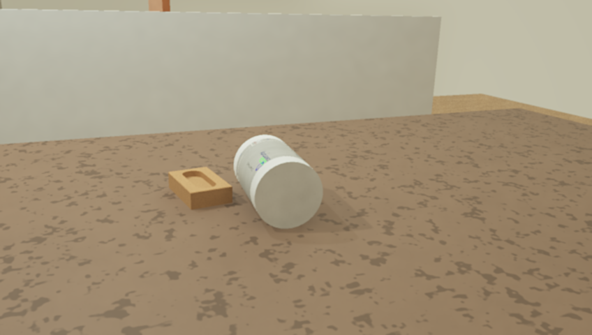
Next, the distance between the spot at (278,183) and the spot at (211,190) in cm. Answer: 7.8 cm
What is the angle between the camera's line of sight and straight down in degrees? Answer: 73 degrees
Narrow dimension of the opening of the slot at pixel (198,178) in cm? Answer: 1.9 cm
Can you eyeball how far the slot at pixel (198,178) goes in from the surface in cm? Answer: 0.6 cm
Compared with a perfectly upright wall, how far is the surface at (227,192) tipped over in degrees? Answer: 0 degrees
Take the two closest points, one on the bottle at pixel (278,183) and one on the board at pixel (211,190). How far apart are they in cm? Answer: 0.7 cm
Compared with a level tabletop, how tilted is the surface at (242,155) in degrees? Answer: 57 degrees
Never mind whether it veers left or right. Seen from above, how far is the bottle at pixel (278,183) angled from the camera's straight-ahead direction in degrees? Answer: 17 degrees
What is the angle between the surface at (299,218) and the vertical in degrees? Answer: 0 degrees
